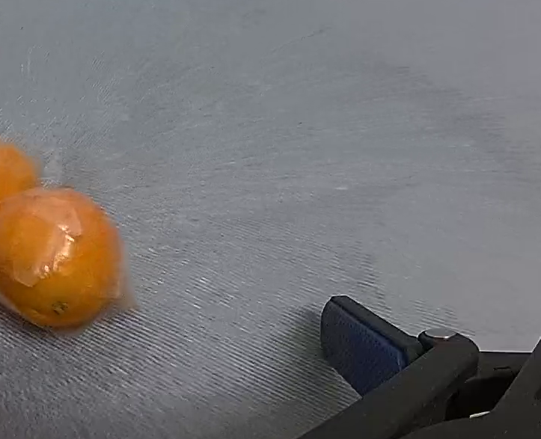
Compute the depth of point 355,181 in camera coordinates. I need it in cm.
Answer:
~20.3 centimeters
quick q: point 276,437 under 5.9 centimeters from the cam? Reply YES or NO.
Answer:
NO
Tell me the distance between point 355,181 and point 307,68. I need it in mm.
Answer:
~68 millimeters
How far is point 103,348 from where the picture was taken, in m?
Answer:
~0.143 meters
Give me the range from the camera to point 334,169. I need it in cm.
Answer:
~20.5 centimeters
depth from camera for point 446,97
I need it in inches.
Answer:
~9.8 inches
